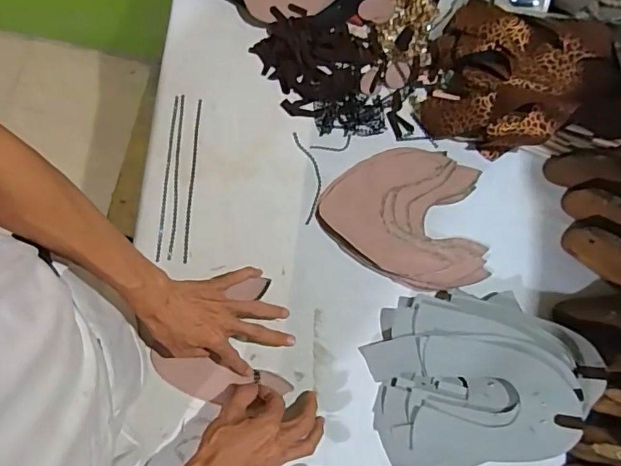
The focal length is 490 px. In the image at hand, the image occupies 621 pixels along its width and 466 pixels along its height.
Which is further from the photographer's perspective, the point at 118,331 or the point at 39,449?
the point at 118,331

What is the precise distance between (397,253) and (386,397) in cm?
18.4

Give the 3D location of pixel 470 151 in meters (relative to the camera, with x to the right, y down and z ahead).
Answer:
(0.214, -0.114, 0.719)

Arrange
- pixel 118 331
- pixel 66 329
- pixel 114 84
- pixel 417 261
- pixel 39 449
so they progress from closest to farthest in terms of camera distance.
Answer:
pixel 39 449 < pixel 66 329 < pixel 118 331 < pixel 417 261 < pixel 114 84

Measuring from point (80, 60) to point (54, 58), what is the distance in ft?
0.266

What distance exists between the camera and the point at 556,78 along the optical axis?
2.232 ft

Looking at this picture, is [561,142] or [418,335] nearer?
[418,335]

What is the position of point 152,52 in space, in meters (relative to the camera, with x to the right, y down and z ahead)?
(-0.483, -0.545, 1.412)

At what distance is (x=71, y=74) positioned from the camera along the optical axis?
4.800 ft

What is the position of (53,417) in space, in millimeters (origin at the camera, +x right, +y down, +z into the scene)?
(-178, 127, 311)

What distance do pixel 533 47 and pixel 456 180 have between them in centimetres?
18.8

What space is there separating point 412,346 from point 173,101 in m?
0.458

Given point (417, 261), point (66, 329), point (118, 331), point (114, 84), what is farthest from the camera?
point (114, 84)

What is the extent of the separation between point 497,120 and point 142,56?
3.756ft

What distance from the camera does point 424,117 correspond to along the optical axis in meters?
0.721

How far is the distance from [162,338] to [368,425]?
11.32 inches

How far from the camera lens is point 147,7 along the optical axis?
3.995 ft

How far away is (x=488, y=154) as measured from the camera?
0.724m

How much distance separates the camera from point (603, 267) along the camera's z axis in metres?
0.696

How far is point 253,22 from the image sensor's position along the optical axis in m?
0.712

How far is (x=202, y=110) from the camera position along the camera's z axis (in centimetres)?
68.0

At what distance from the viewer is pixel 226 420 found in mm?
531

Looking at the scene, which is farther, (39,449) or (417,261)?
(417,261)
